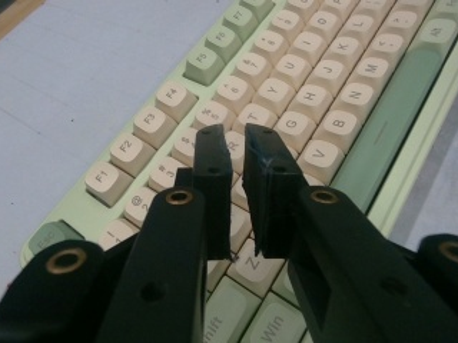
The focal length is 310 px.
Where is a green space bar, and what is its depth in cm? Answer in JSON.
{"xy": [365, 166], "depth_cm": 13.3}
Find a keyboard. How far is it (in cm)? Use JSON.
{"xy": [341, 72], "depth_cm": 15.8}
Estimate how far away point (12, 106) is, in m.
0.261
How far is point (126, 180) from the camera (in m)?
0.154
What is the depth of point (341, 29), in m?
0.178
